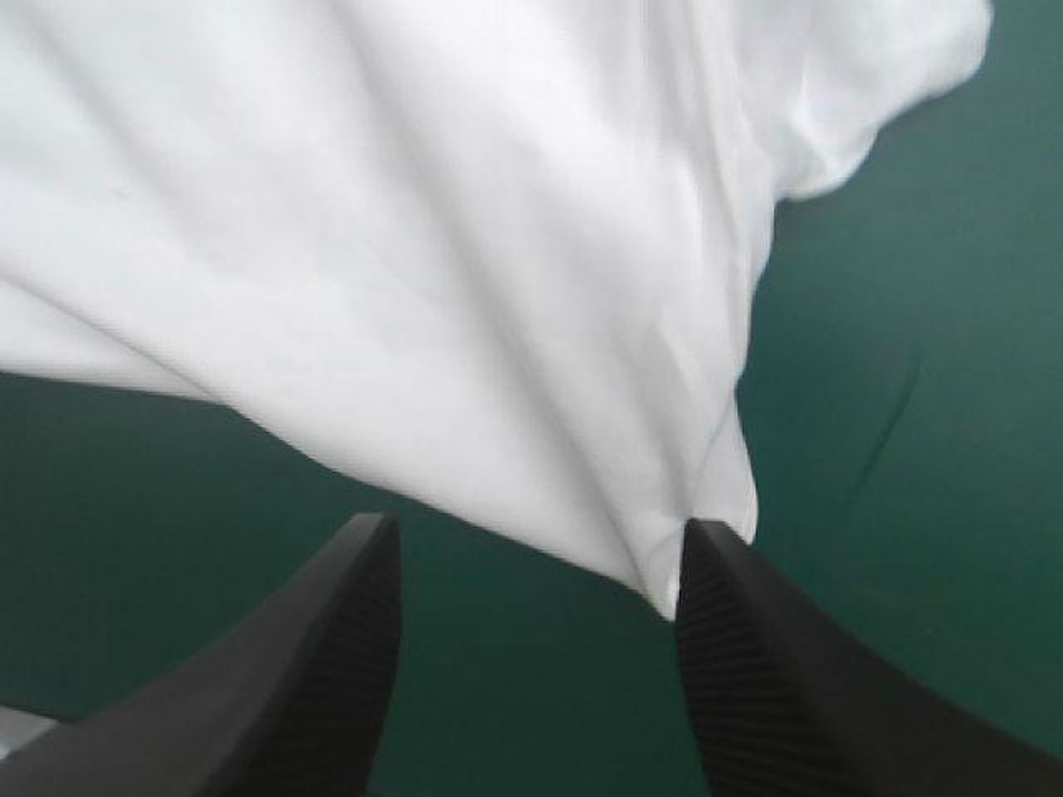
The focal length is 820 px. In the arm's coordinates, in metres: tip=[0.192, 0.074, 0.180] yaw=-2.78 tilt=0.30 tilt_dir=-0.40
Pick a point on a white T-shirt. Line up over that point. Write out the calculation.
White T-shirt: at (452, 239)
Going straight down, the gripper lands at: (603, 451)
Error right in the picture ≈ -0.040 m
Error up in the picture ≈ 0.048 m
Picture right, in the arm's axes = (cos(yaw), sin(yaw)) = (cos(-2.78), sin(-2.78)) = (-0.935, -0.354)
Picture up, in the arm's axes = (-sin(yaw), cos(yaw)) = (0.354, -0.935)
Move = error right × picture right + error up × picture up = -0.040 × (-0.935, -0.354) + 0.048 × (0.354, -0.935) = (0.054, -0.031) m
Goal = tip + move = (0.192, 0.074) + (0.054, -0.031) = (0.246, 0.043) m
Length of the move = √(0.054² + (-0.031)²) = 0.062 m
Lined up before moving (within 0.02 m)? 0.062 ≥ 0.02, so no
